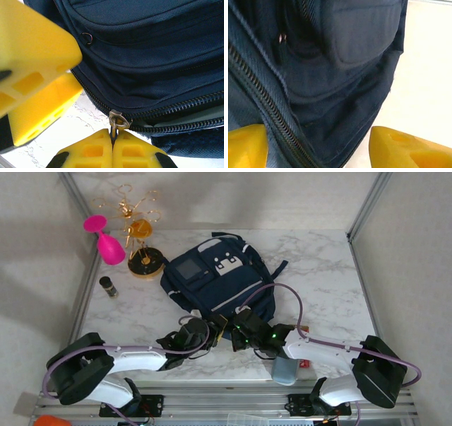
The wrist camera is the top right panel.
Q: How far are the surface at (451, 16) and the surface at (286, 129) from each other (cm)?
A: Close to 79 cm.
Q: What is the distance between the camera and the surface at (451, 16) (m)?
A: 0.74 m from the camera.
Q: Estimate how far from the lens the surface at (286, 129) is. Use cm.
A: I'd say 9 cm.
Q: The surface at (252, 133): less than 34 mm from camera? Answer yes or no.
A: No
